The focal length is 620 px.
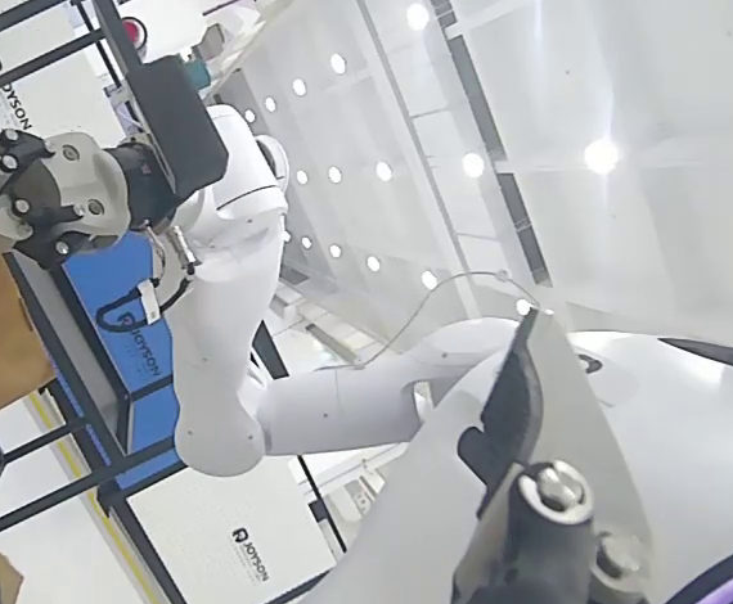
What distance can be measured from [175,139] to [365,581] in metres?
0.305

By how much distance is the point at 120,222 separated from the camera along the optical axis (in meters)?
0.367

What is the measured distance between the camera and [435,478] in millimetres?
438

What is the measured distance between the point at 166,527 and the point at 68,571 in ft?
3.267

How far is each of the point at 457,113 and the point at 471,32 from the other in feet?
2.400

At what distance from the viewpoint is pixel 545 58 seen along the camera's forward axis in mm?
5460

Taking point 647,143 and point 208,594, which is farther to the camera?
point 647,143

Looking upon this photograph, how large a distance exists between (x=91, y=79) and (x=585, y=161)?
4.127m

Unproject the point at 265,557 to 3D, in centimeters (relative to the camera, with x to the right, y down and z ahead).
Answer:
(-58.1, 150.8, 360.3)

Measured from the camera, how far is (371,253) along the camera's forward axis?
7.429 metres

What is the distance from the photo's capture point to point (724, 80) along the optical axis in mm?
4648

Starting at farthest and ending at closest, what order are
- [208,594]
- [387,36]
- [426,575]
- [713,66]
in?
[387,36] > [713,66] > [208,594] > [426,575]

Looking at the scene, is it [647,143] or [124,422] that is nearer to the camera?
[124,422]

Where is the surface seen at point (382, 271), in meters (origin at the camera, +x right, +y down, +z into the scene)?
(0.175, -0.350, 7.348)

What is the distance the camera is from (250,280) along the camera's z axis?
0.538 m

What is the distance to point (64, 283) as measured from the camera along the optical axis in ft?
4.102

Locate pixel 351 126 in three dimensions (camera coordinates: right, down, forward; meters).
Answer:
(-0.160, -1.983, 7.050)

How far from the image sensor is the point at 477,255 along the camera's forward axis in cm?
670.9

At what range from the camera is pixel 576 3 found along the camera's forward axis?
5.025 meters

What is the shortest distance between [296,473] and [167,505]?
0.760m

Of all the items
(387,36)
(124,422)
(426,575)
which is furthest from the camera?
(387,36)

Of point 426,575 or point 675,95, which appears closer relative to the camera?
point 426,575

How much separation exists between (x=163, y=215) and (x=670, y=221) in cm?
549.2
